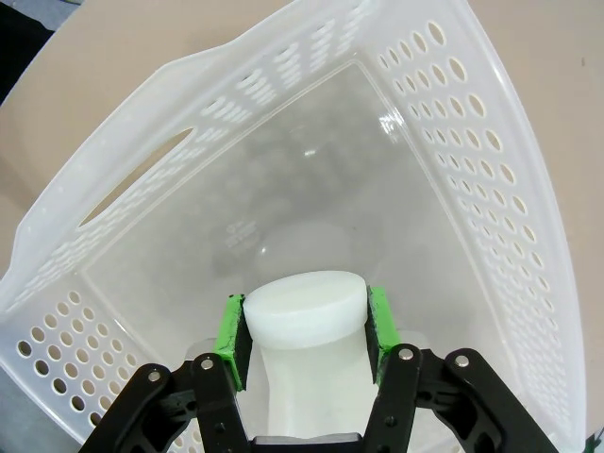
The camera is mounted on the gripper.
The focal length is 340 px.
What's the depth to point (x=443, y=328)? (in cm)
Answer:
18.1
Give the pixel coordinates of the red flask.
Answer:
not in frame
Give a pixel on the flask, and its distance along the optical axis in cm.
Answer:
(x=303, y=302), 13.5 cm
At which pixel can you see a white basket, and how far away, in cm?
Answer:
(x=491, y=188), 11.4 cm
